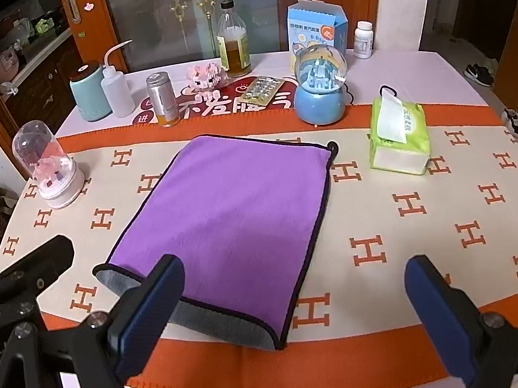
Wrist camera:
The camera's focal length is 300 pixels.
How wide do my fingers need to spread to hold the blue snow globe?
Roughly 3.4 inches
Who is nearer to the camera, the towel at pixel (238, 207) or the can?
The towel
At what distance from the camera does the blue snow globe appear?
Roughly 20.1 inches
Please report the distance between the lens and the green tissue pack.
Roughly 18.1 inches
Determine the distance from the can at pixel (160, 85) to the towel at pixel (238, 207).
Roughly 12.0 inches
